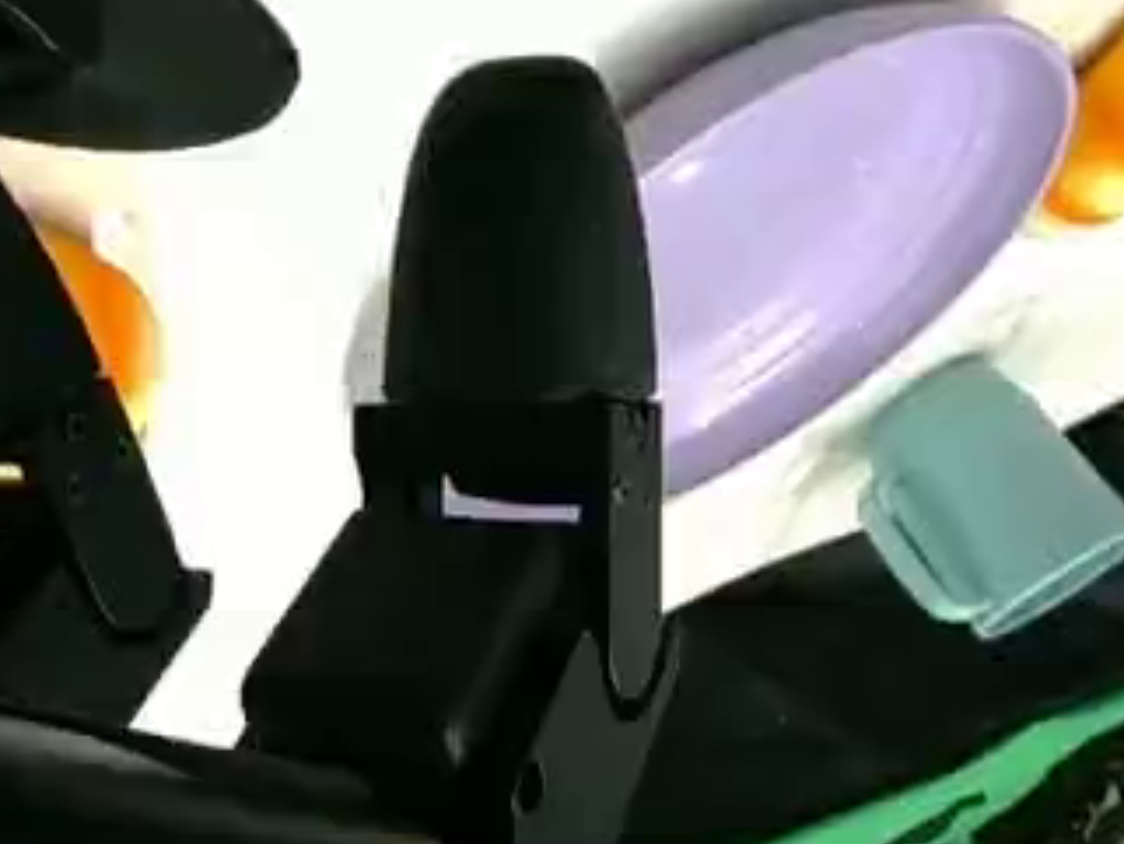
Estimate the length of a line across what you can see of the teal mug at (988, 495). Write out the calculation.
True span ~ 8.3 cm
Edge pixels: (897, 574), (1059, 435)
Apparent span = sqrt((1059 - 897)**2 + (574 - 435)**2) = 213 px
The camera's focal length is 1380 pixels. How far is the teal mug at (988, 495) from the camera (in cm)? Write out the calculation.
Distance from the camera = focal length * true span / apparent span = 1380 * 8.3 / 213 = 53.8 cm
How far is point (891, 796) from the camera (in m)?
1.000
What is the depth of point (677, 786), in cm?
94.8
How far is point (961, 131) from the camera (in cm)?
35.6
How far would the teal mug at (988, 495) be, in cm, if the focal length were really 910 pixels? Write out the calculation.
Distance from the camera = focal length * true span / apparent span = 910 * 8.3 / 213 = 35.5 cm
